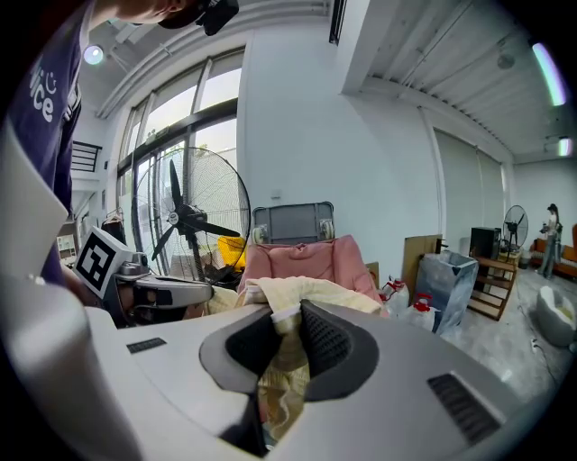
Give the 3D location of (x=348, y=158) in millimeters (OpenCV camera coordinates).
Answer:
(587, -755, 1230)

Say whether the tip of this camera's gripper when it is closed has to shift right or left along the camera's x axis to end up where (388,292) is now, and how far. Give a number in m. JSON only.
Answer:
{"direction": "right", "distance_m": 0.659}

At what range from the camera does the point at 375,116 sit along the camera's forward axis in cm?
113.4

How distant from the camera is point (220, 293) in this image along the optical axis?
205 mm

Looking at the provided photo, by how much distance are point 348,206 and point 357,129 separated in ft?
2.865

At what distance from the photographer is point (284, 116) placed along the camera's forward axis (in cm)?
119.7

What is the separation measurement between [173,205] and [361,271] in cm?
106.8

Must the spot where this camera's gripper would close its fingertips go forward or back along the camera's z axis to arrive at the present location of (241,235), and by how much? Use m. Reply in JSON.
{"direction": "forward", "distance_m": 0.590}

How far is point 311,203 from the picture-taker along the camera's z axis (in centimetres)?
113.1

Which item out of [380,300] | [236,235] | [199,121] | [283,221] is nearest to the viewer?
[380,300]

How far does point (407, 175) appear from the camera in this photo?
3.978 ft

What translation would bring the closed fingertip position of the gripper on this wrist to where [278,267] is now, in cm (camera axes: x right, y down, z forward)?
(-6.6, 15.4, 66.0)

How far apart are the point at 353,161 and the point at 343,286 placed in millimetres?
1217

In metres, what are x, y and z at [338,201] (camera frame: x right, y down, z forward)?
(0.474, -0.305, 1.296)

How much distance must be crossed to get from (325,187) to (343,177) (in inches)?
8.49

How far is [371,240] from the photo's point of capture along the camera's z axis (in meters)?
1.331

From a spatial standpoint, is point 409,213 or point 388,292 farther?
point 409,213

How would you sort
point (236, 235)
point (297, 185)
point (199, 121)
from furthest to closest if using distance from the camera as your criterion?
point (199, 121), point (297, 185), point (236, 235)

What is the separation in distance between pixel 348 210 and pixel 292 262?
0.879 meters

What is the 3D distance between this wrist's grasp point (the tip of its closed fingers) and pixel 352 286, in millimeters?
643

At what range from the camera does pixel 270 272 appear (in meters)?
0.766

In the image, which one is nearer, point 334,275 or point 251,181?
point 334,275

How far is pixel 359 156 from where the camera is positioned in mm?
1221

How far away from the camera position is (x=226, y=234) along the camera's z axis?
66.8cm

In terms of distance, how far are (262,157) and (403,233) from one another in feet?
5.769

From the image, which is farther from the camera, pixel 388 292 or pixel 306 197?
pixel 306 197

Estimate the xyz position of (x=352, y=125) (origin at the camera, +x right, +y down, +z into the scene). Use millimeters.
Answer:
(669, -1147, 1173)
